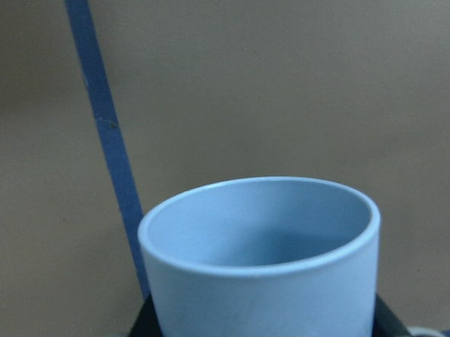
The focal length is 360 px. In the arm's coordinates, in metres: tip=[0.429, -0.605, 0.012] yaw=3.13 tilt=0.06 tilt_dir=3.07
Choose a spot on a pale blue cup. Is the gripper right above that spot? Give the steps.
Pale blue cup: pixel (262, 271)
Spot straight below the gripper: (255, 288)
Offset right in the image ≈ -0.006 m
Offset up in the image ≈ 0.039 m
Image right, in the arm's axes = (cos(yaw), sin(yaw)) = (cos(3.13), sin(3.13)) = (-1.000, 0.012)
Image up, in the arm's axes = (-sin(yaw), cos(yaw)) = (-0.012, -1.000)
Move = offset right × image right + offset up × image up = -0.006 × (-1.000, 0.012) + 0.039 × (-0.012, -1.000) = (0.006, -0.039) m
Goal = tip + move = (0.429, -0.605) + (0.006, -0.039) = (0.435, -0.644) m
Distance to move = √(0.006² + (-0.039)²) = 0.039 m
Lined up (within 0.02 m)? 0.039 ≥ 0.02, so no
